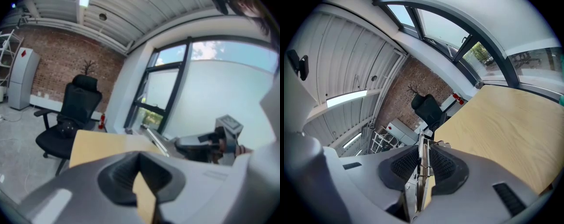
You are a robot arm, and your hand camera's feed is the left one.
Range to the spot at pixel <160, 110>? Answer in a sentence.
Measured from the camera, the spot at pixel <160, 110> is 111.0 cm away.
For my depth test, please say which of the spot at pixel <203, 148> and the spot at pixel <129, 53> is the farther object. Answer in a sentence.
Checking the spot at pixel <203, 148> against the spot at pixel <129, 53>, the farther from the camera turns out to be the spot at pixel <129, 53>.
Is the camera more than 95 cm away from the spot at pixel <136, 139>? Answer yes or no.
no
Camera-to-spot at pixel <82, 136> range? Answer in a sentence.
Relative to the camera, the spot at pixel <82, 136> sits at a depth of 37.7 cm.
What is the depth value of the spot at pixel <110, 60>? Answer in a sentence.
The distance between the camera and the spot at pixel <110, 60> comes out to 210.2 cm.
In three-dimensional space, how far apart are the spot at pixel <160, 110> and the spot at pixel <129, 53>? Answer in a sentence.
The vector from the spot at pixel <160, 110> to the spot at pixel <129, 53> has a length of 246.6 cm.
